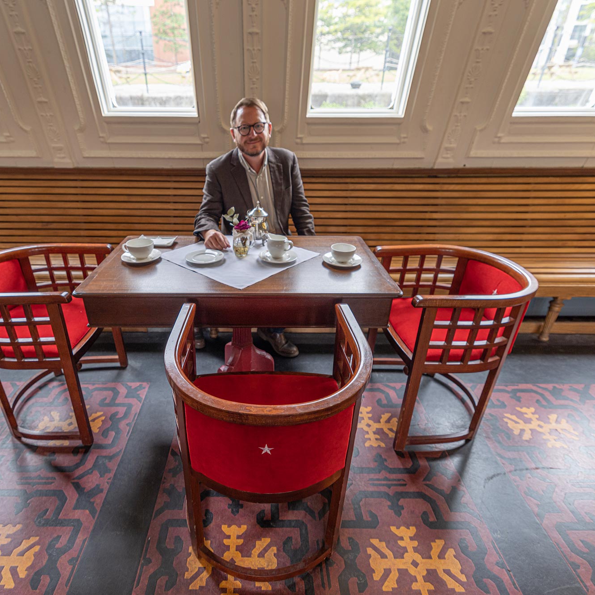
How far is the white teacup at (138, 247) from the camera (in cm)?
178.5
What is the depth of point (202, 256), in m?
1.81
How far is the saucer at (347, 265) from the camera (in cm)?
175.4
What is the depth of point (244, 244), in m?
1.84
